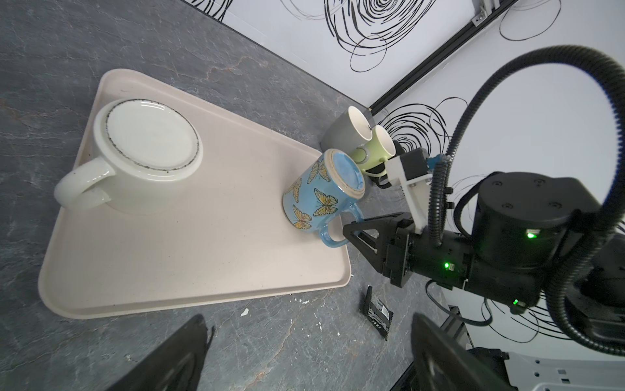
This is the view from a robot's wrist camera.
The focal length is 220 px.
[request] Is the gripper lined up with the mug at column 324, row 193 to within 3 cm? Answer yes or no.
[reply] No.
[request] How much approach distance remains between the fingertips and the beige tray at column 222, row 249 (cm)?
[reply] 16.2 cm.
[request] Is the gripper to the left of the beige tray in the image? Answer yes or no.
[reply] No.
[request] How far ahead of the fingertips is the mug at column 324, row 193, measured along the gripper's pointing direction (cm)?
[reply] 21.8 cm.
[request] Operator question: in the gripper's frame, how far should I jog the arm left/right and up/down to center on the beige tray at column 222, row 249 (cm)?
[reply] Left 10.9 cm and down 9.0 cm.
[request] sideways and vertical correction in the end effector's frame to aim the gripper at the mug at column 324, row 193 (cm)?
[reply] Right 2.3 cm and down 4.4 cm.
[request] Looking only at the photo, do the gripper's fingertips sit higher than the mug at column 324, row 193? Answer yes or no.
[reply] No.
